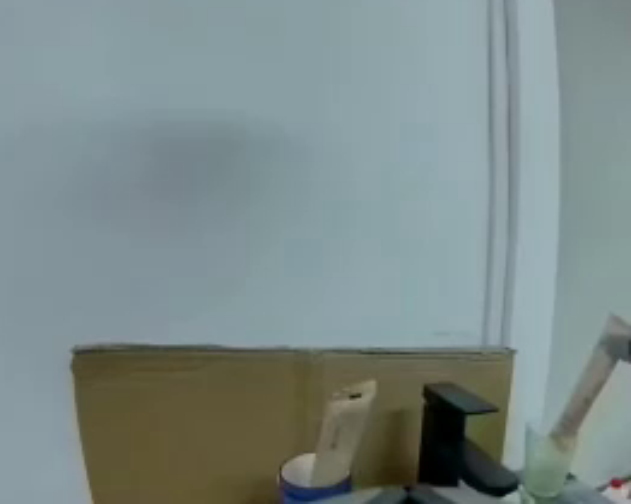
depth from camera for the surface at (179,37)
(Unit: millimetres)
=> 470 millimetres.
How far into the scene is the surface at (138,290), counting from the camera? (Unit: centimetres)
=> 44.8 centimetres.
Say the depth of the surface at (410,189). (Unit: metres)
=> 0.503 metres.
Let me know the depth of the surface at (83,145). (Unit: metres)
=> 0.447 metres.
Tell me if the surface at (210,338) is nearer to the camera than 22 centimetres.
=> Nope.
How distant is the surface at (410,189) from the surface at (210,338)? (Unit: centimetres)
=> 33.4 centimetres.
